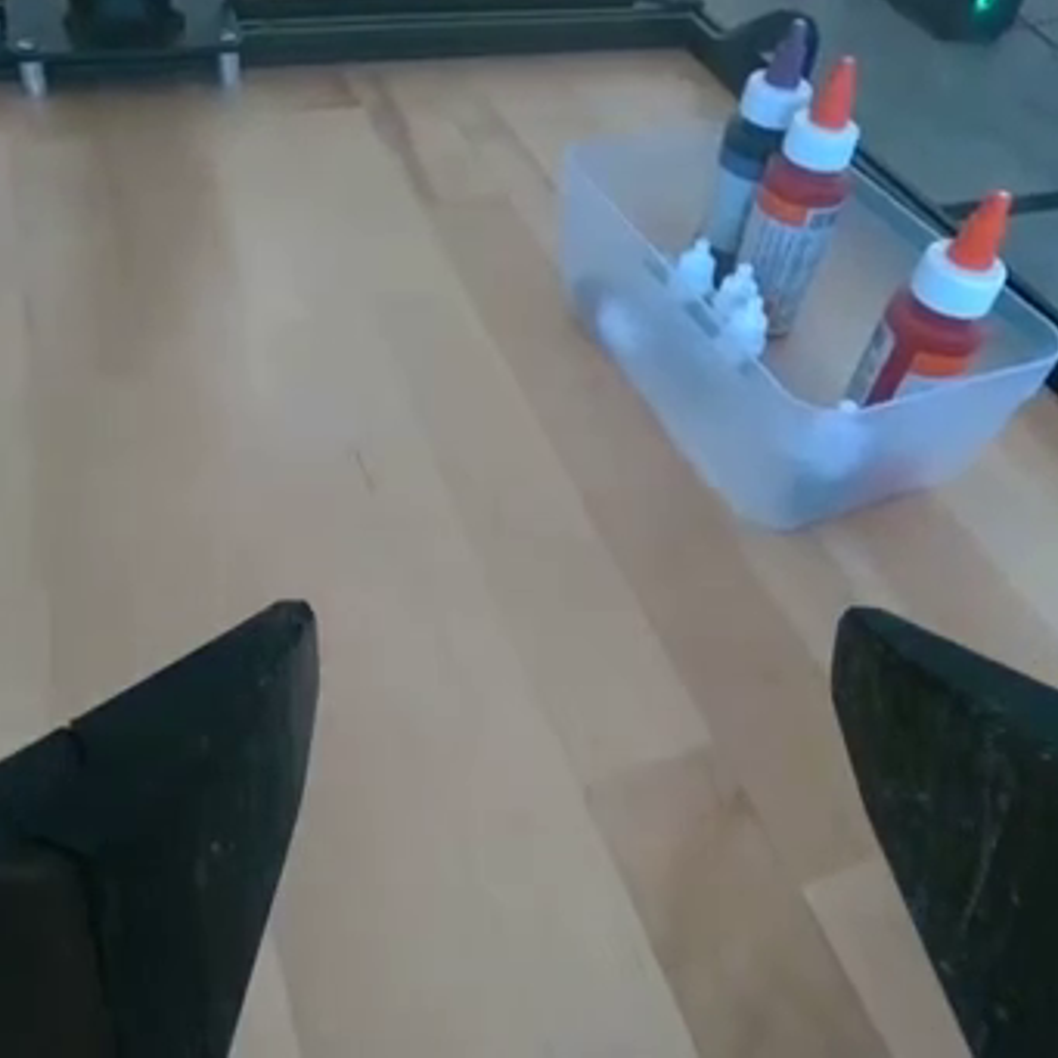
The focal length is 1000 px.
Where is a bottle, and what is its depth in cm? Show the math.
Location: (929, 339)
Opposite edges: (909, 285), (986, 327)
Size in pixels = sqrt((986 - 909)**2 + (327 - 285)**2) = 88 px
True size ~ 3.0 cm
Depth = focal length * true size / size in pixels = 1000 * 3.0 / 88 = 34.1 cm
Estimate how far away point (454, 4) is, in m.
0.65
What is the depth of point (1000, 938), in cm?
7.8
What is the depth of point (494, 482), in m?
0.38
